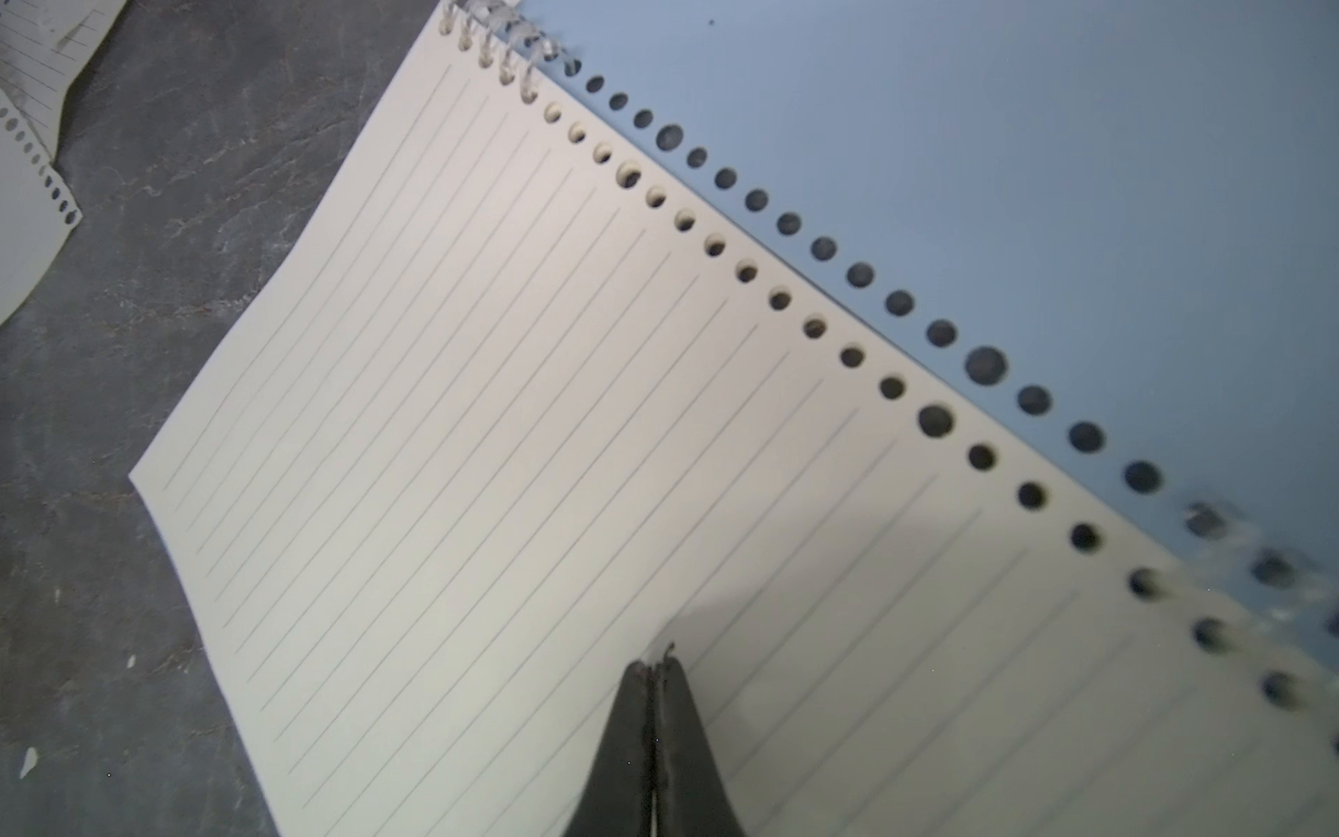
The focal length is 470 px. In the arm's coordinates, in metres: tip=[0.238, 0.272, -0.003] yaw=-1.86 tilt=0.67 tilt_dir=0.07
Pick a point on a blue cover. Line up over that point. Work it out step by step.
Blue cover: at (1071, 167)
Going straight down, the gripper lands at: (658, 683)
Error right in the picture ≈ 0.077 m
Error up in the picture ≈ 0.091 m
Picture right, in the arm's axes = (cos(yaw), sin(yaw)) = (cos(-1.86), sin(-1.86)) = (-0.285, -0.958)
Picture up, in the arm's axes = (-sin(yaw), cos(yaw)) = (0.958, -0.285)
Move = error right × picture right + error up × picture up = 0.077 × (-0.285, -0.958) + 0.091 × (0.958, -0.285) = (0.065, -0.100) m
Target = tip + move = (0.238, 0.272) + (0.065, -0.100) = (0.303, 0.172) m
Distance to move = √(0.065² + (-0.100)²) = 0.119 m
Already lined up (within 0.02 m)? 0.119 ≥ 0.02, so no
